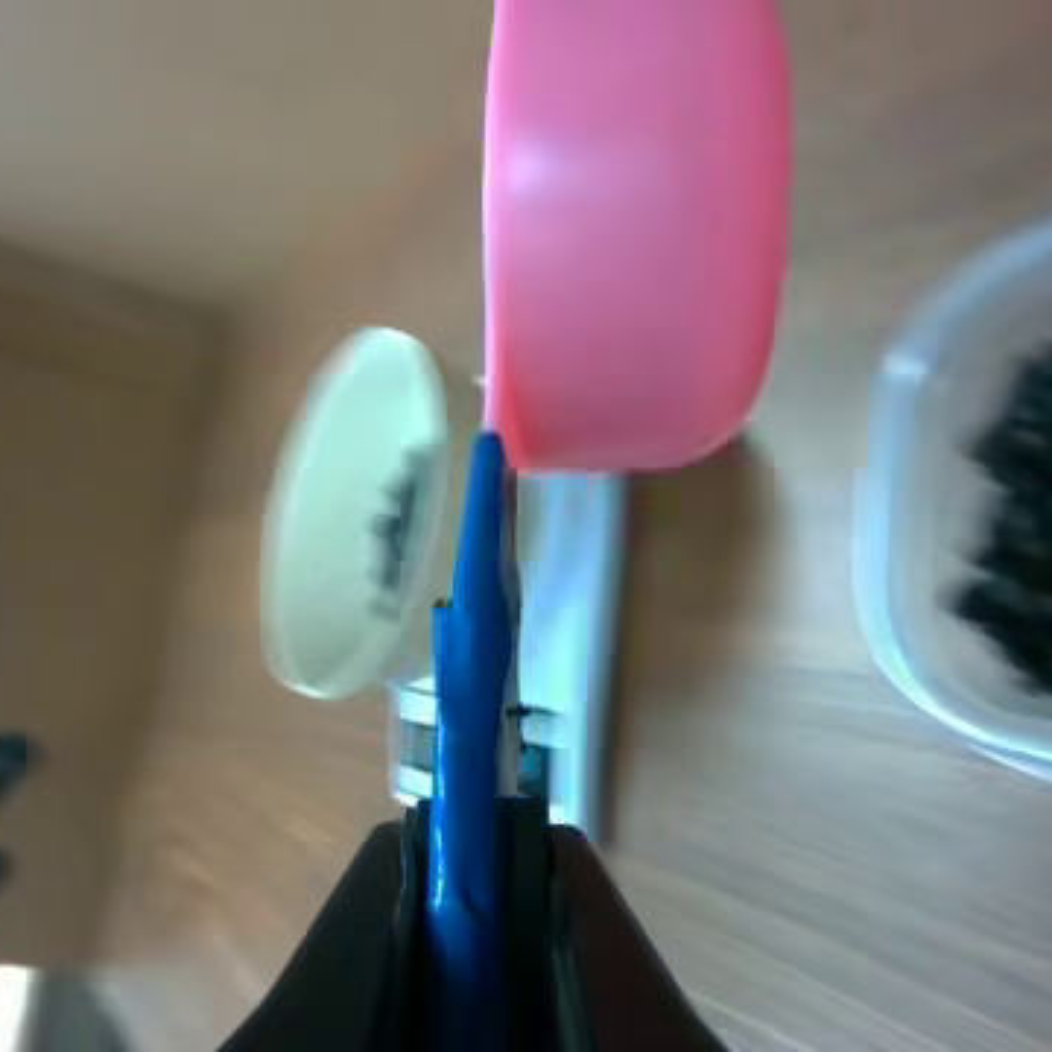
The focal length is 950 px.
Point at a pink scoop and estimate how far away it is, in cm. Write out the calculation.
Pixel: (641, 121)
Opposite edges: (486, 235), (784, 235)
Span in pixels = 784 - 486 = 298 px
Physical span ≈ 3.5 cm
Depth = focal length · physical span / span in pixels = 950 · 3.5 / 298 = 11.2 cm
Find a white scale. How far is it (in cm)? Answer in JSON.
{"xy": [568, 501], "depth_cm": 40.6}
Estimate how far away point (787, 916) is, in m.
0.31
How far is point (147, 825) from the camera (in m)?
1.00
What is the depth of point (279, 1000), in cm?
6.1
